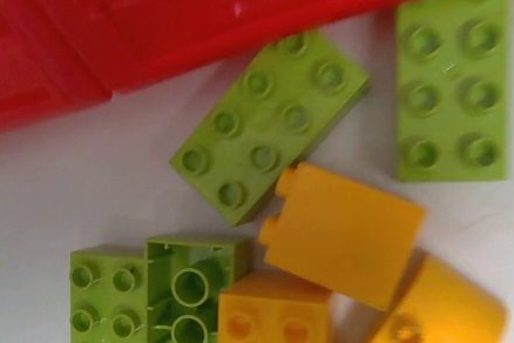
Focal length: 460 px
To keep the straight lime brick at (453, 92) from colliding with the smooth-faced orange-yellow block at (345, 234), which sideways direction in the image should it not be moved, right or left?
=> left
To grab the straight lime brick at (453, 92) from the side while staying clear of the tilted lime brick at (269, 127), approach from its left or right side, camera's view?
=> right
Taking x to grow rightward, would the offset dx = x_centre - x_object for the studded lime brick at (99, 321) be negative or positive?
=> positive
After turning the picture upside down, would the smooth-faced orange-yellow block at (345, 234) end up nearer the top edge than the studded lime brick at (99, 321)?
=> no
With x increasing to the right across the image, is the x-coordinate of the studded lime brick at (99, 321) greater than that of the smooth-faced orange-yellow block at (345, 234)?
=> no
